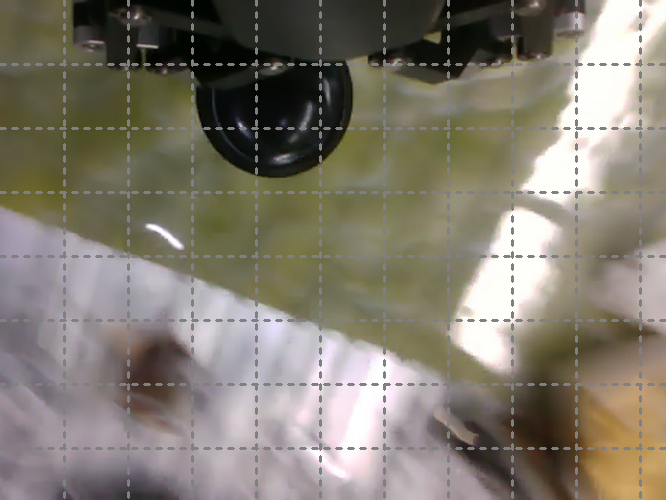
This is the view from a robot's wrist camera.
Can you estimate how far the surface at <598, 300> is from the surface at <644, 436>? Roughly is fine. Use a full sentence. Taking depth into account, the surface at <644, 436> and the surface at <598, 300> are 9cm apart.
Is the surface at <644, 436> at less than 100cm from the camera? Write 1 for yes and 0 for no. 1
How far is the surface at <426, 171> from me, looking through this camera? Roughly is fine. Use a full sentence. Along the camera's viewing axis, the surface at <426, 171> is 38cm out.
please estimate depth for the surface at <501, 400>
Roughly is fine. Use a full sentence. The z-distance from the camera to the surface at <501, 400> is 42cm.
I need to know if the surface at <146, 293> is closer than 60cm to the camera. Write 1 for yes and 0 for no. 1
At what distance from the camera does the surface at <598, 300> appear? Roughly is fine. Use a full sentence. From the viewpoint of this photo, the surface at <598, 300> is 41cm away.
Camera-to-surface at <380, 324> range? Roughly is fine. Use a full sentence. The depth of the surface at <380, 324> is 40cm.
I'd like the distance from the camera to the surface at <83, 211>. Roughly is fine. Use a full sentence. The camera sees the surface at <83, 211> at a depth of 37cm.
